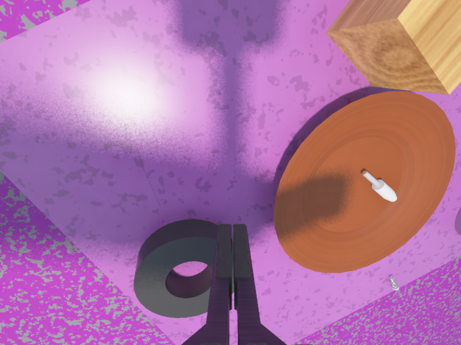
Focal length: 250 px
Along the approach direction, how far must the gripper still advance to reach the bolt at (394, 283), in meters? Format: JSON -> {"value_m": 0.060}
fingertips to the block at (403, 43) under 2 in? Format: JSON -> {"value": false}
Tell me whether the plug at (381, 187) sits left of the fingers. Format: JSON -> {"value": false}
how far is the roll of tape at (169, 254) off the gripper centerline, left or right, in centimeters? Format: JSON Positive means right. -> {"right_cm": -3.8}
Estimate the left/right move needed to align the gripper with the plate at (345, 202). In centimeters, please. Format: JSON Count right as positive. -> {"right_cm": 8.6}
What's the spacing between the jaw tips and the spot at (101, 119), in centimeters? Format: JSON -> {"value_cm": 9.5}
